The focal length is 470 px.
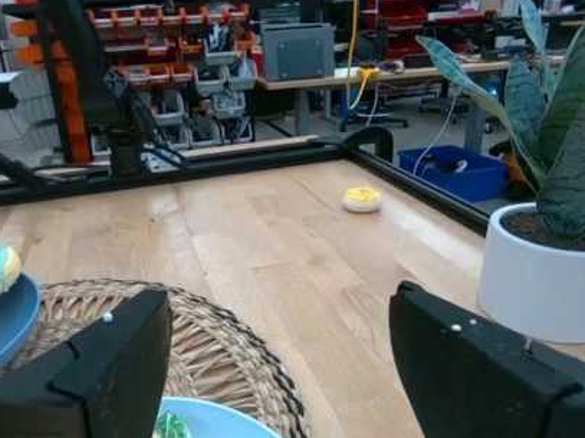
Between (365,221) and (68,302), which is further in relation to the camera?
(365,221)

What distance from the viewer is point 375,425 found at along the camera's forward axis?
0.950 feet

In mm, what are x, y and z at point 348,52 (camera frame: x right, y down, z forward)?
(279, -855, 2440)

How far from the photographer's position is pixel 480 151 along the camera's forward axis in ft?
10.42

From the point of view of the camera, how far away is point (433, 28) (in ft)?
11.95

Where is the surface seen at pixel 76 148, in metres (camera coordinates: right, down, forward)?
(-1.176, -0.385, 2.417)

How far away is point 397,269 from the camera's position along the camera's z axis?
0.47 meters

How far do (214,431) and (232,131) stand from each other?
2243 millimetres

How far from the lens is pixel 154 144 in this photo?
758mm

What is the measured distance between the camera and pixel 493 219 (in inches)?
15.47

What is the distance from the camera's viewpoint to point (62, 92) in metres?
2.29

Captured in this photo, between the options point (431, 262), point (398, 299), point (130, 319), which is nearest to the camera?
point (130, 319)

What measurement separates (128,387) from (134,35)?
89.95 inches

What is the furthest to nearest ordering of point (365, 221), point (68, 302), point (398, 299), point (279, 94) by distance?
point (279, 94) → point (365, 221) → point (68, 302) → point (398, 299)

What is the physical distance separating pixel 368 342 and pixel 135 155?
48.2cm

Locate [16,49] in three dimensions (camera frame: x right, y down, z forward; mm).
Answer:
(-1477, -911, 2331)

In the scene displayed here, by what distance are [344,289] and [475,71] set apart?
244.8 cm

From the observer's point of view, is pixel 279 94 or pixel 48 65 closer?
pixel 48 65

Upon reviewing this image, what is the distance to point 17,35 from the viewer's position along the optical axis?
2.17 m

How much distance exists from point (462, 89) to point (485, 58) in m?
2.75

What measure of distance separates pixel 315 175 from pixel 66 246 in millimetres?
384

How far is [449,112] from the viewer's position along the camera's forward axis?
3.58 m

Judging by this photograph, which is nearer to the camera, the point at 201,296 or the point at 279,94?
the point at 201,296
